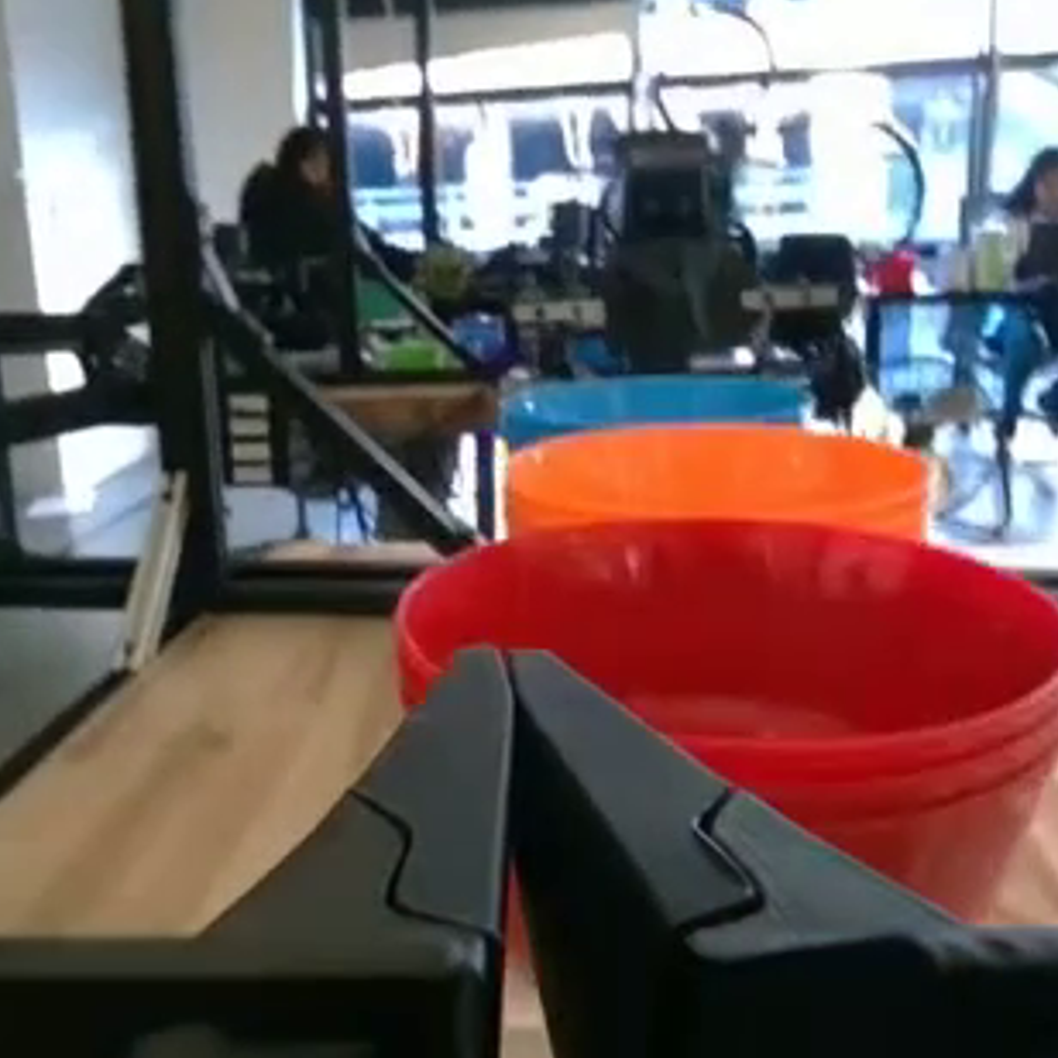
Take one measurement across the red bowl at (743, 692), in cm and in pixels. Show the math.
Real size ≈ 11.5 cm
Edges: (469, 551), (1051, 768)
Size in the image = sqrt((1051 - 469)^2 + (768 - 551)^2) = 621 px
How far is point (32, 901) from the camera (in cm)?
48.0
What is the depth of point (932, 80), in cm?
455.1
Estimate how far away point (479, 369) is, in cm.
193.1
